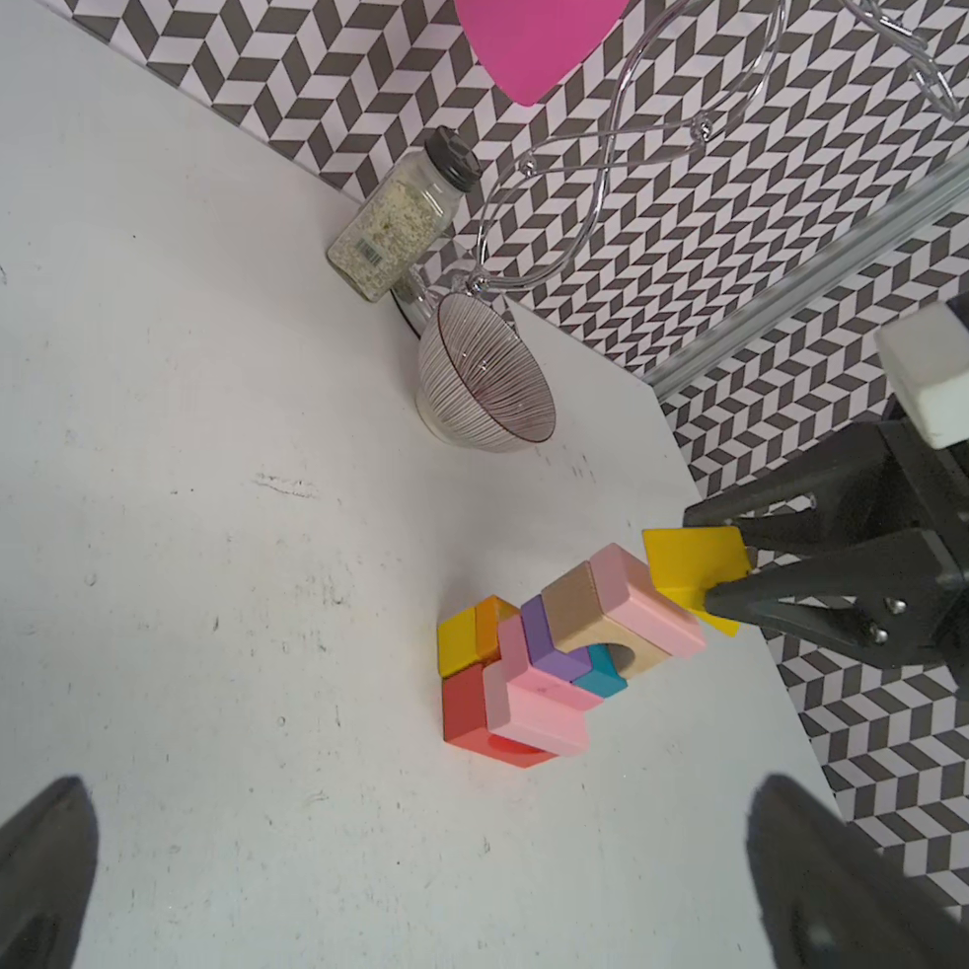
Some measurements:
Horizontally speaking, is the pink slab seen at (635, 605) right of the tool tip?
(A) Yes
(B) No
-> (A)
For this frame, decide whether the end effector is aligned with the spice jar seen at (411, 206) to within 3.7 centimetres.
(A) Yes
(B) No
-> (A)
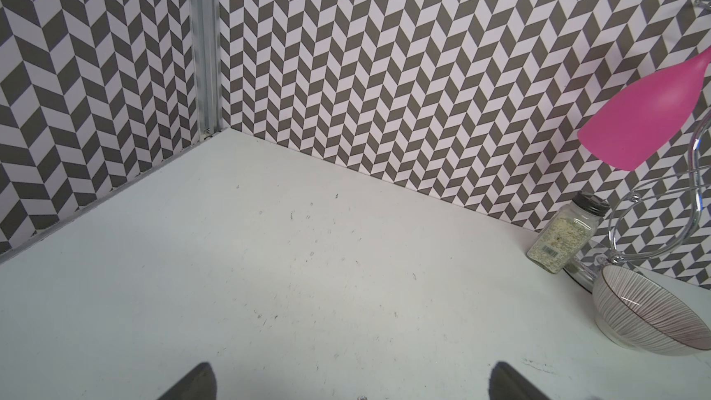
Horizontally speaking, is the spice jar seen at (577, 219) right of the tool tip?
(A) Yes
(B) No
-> (A)
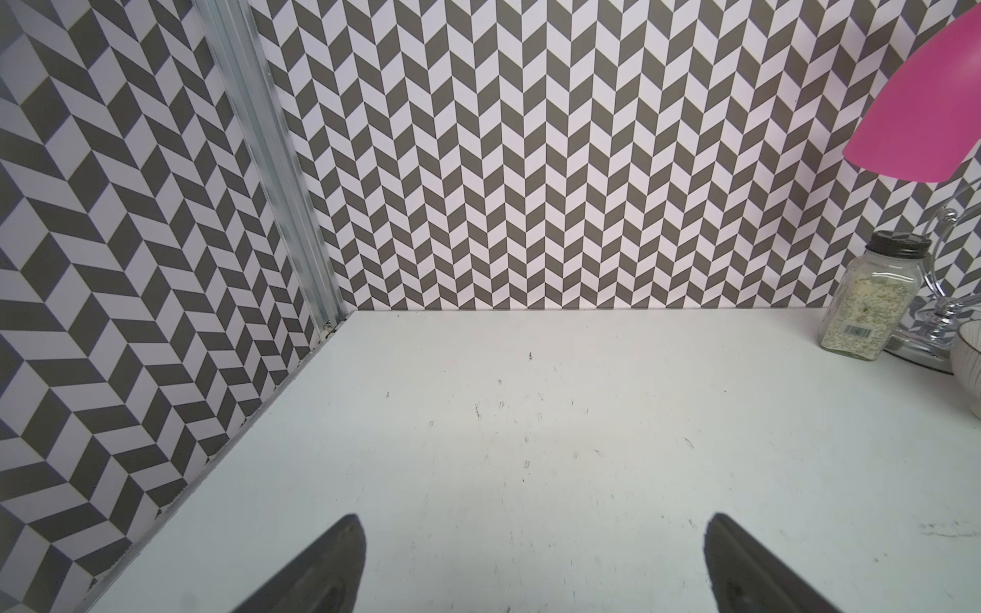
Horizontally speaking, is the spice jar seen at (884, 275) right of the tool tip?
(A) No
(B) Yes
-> (B)
